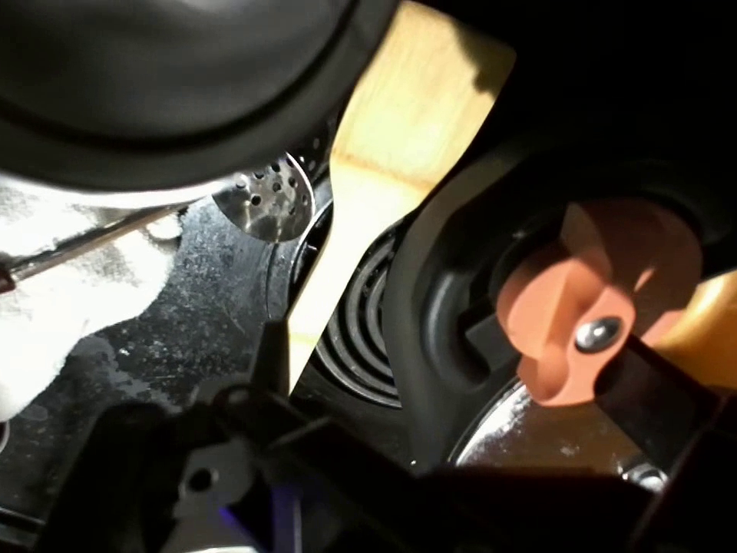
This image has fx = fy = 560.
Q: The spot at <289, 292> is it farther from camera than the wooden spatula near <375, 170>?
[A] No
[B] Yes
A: B
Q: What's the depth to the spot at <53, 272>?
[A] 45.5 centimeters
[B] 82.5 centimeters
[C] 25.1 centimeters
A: C
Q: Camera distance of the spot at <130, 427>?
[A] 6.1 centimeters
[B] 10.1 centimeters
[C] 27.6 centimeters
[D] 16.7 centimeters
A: B
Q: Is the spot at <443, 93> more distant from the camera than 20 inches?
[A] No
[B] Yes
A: A
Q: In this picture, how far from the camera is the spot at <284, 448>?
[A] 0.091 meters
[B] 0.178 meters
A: A
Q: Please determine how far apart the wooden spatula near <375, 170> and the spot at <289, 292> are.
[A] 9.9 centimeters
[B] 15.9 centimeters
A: A
